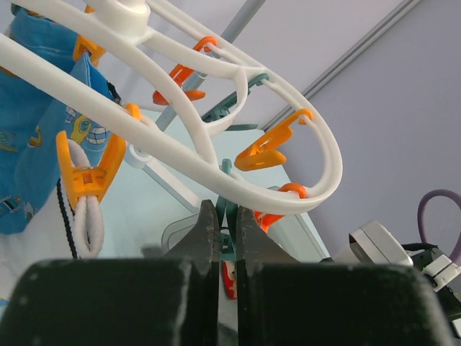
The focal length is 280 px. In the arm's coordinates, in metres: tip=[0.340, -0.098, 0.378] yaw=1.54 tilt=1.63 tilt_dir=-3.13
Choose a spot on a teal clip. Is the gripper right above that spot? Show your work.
Teal clip: pixel (225, 207)
Where the gripper would land: (57, 344)
Gap right in the image ≈ -0.011 m, ignoring height (the point only appears right of the landing spot because of the viewpoint)
Gap up in the image ≈ -0.011 m, ignoring height (the point only appears above the landing spot because of the viewpoint)
Image right, in the arm's axes = (cos(yaw), sin(yaw)) = (cos(1.54), sin(1.54)) = (0.031, 1.000)
Image up, in the arm's axes = (-sin(yaw), cos(yaw)) = (-1.000, 0.031)
Move = gap right × image right + gap up × image up = -0.011 × (0.031, 1.000) + (-0.011) × (-1.000, 0.031) = (0.011, -0.011) m
New position = tip + move = (0.340, -0.098) + (0.011, -0.011) = (0.351, -0.109) m
Length of the move = √(0.011² + (-0.011)²) = 0.016 m
Lined up (within 0.02 m)? 0.016 < 0.02, so yes
